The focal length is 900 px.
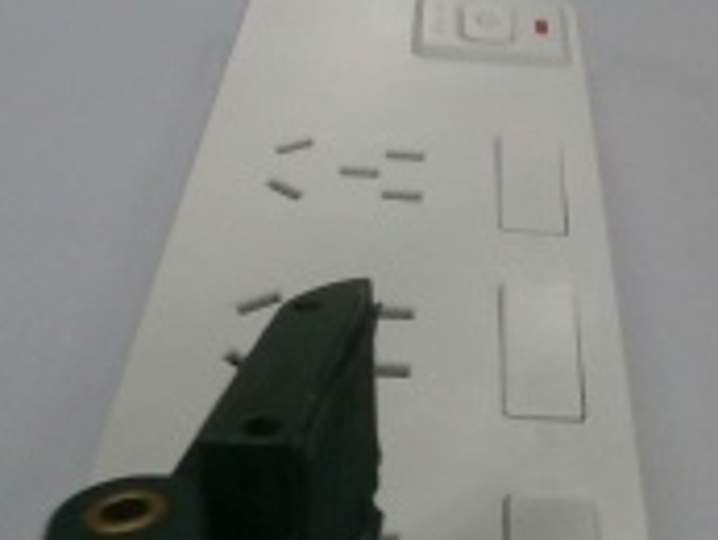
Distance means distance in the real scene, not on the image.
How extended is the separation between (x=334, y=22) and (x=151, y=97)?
2.12 inches

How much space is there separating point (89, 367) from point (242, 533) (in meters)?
0.119

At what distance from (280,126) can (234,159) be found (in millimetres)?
14

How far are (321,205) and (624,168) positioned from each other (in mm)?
90

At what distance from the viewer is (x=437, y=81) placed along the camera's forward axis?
0.689ft

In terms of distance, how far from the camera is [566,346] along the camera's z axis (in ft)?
0.513

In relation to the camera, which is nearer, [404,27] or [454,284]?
[454,284]

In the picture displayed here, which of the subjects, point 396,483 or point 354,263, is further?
point 354,263

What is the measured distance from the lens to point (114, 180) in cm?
22.4

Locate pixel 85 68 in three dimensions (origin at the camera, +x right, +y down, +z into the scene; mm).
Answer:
(-72, -54, 255)

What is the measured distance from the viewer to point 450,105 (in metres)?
0.203

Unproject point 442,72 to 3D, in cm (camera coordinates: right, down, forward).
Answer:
(2.0, -4.6, 21.3)

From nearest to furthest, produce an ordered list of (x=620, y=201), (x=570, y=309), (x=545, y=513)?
(x=545, y=513)
(x=570, y=309)
(x=620, y=201)

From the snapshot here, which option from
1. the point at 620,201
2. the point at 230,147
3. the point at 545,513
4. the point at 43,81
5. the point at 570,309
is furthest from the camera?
the point at 43,81

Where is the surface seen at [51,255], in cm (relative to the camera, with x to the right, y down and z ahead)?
(-6.5, -0.3, 20.6)

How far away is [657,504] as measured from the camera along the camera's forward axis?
0.160 metres

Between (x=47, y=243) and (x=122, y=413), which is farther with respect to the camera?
(x=47, y=243)

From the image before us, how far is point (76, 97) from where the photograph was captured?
0.246 m

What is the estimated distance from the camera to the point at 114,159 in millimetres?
229

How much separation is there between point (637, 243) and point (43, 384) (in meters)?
0.132

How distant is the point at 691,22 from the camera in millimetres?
277

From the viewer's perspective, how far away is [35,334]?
0.627 ft
